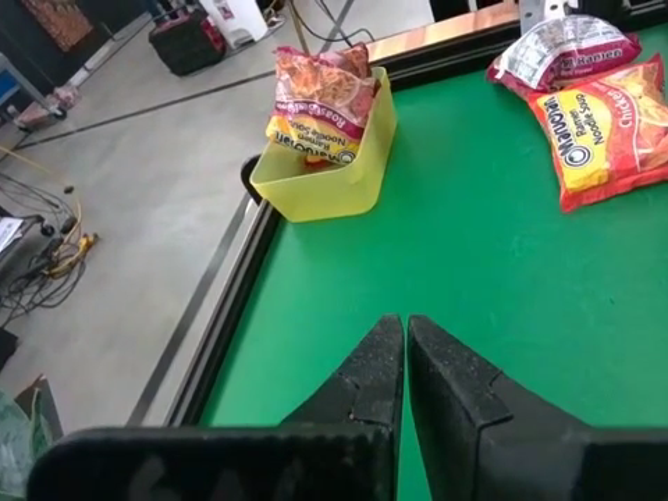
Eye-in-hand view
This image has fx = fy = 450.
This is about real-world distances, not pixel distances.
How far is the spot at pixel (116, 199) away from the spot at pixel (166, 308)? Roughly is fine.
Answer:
roughly 125 cm
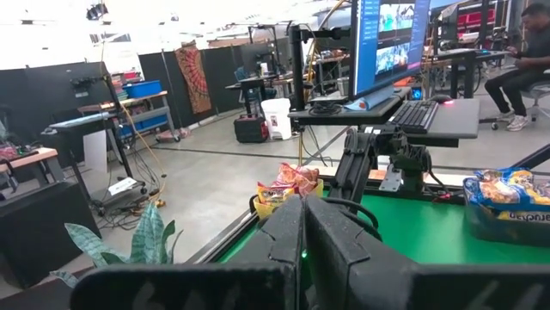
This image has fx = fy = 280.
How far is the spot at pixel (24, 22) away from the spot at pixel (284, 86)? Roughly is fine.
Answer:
roughly 405 cm
